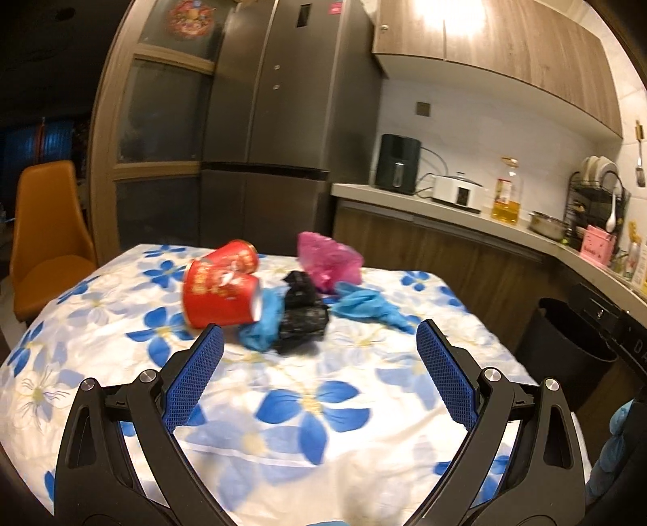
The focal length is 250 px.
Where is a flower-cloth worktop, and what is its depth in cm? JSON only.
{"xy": [283, 405], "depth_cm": 19.7}
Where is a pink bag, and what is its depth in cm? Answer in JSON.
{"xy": [328, 259], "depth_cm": 39.8}
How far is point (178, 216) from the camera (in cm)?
118.3
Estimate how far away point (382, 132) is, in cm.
133.6
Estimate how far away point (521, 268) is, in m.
0.732
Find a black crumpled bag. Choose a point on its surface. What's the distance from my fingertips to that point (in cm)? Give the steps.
Where the fingertips would meet: at (320, 322), depth ~ 13.1 cm
Black crumpled bag: at (301, 312), depth ~ 26.8 cm
Ahead = object depth - fingertip depth = 26.8 - 13.1 = 13.7 cm
Right of the fingertips ~ -2.1 cm
Down from the fingertips ~ 2.5 cm
Total distance = sqrt(ahead**2 + right**2 + down**2) = sqrt(13.7**2 + (-2.1)**2 + 2.5**2) = 14.1 cm
